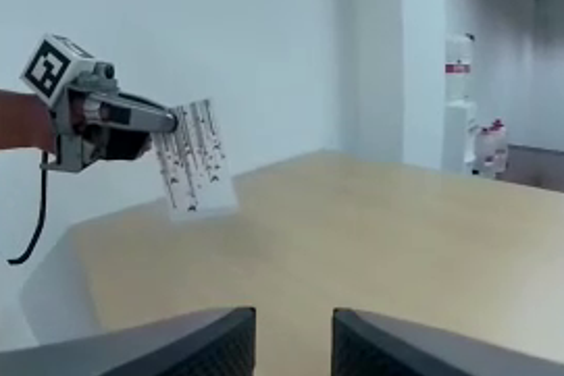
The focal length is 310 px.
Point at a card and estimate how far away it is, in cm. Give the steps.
Pixel: (194, 167)
Edge pixels: (181, 109), (205, 214)
Size in the image = √((205 - 181)² + (214 - 109)²) = 108 px
Actual size ≈ 12.5 cm
Depth = focal length × actual size / size in the image = 310 × 12.5 / 108 = 35.9 cm
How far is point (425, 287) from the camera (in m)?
0.436
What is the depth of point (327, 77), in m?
1.341
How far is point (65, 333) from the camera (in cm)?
73.6
